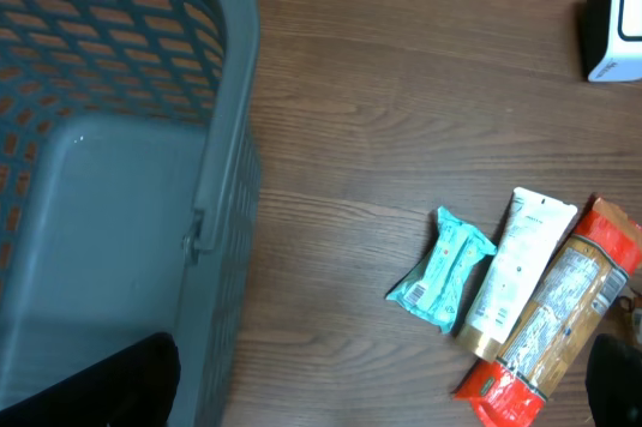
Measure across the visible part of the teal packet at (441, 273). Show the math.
Actual size ≈ 12.1 cm
Edge pixels: (417, 315), (470, 225)
Size in pixels = √((470 − 417)² + (315 − 225)²) = 104 px
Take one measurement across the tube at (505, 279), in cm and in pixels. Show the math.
Actual size ≈ 20.6 cm
Edge pixels: (470, 351), (547, 197)
Size in pixels = √((547 − 470)² + (351 − 197)²) = 172 px
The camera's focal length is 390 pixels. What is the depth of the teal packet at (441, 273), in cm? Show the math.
Distance from the camera = focal length × actual size ÷ size in pixels = 390 × 12.1 ÷ 104 = 45.4 cm
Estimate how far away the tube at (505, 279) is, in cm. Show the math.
Distance from the camera = focal length × actual size ÷ size in pixels = 390 × 20.6 ÷ 172 = 46.7 cm
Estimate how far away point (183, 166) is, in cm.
44.3
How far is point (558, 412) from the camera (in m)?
0.467
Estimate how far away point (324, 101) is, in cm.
48.7
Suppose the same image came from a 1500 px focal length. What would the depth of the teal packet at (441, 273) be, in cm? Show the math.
Distance from the camera = focal length × actual size ÷ size in pixels = 1500 × 12.1 ÷ 104 = 174.5 cm
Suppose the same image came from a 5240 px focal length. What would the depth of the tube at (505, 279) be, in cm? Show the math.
Distance from the camera = focal length × actual size ÷ size in pixels = 5240 × 20.6 ÷ 172 = 627.6 cm
